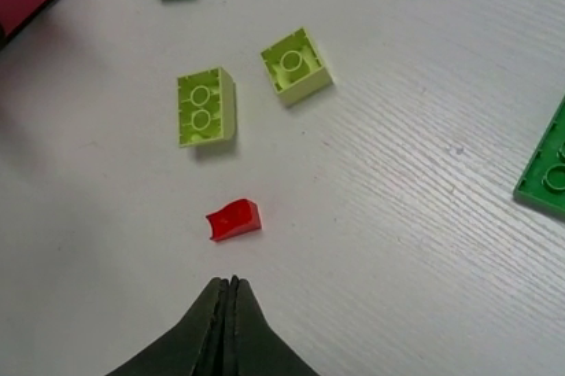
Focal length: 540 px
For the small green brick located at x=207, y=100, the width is 4 cm.
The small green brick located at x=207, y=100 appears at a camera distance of 33 cm.
